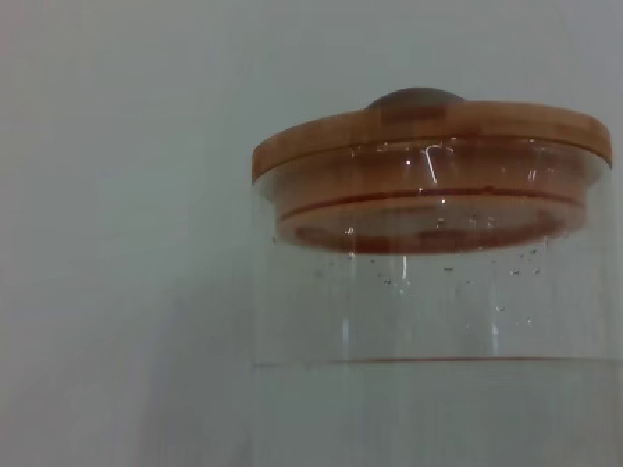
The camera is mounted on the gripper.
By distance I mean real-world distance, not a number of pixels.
What is the direct line distance between the spot at <163, 413> and the spot at <253, 295>? -> 7.9 cm.
I'd like to know how much farther the spot at <253, 295> is than the spot at <434, 299> from where the camera is. -> 13.6 cm.
Which is nearest the camera out of the spot at <145, 260> and the spot at <437, 325>? -> The spot at <437, 325>.
